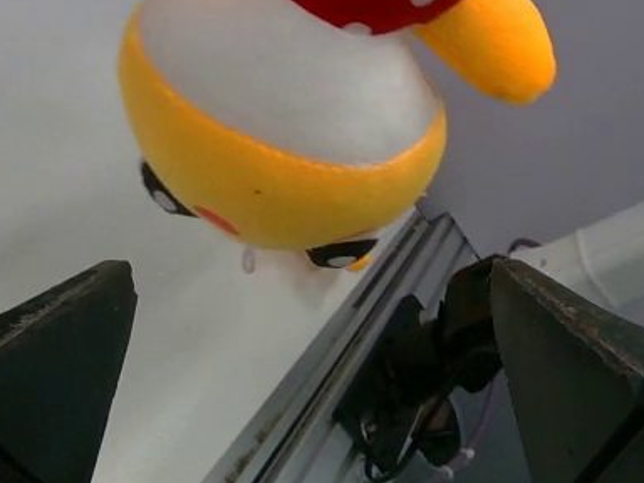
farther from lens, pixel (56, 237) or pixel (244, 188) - pixel (56, 237)
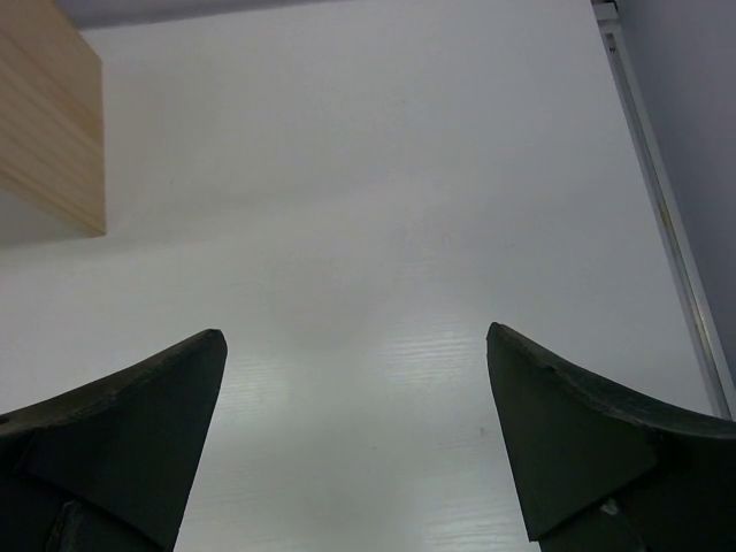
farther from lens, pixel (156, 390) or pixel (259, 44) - pixel (259, 44)
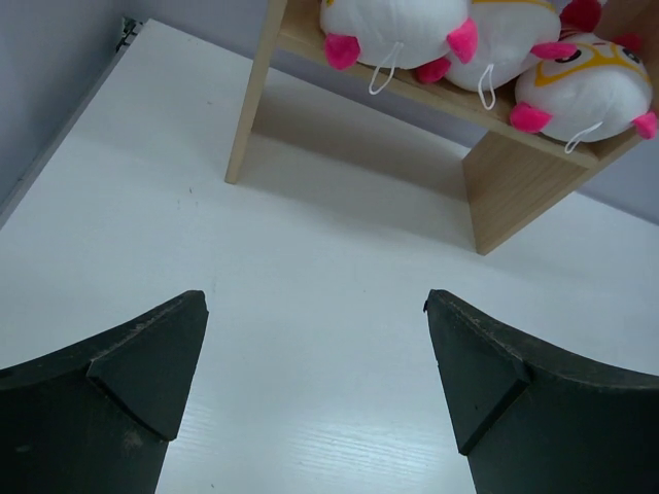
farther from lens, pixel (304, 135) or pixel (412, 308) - pixel (304, 135)
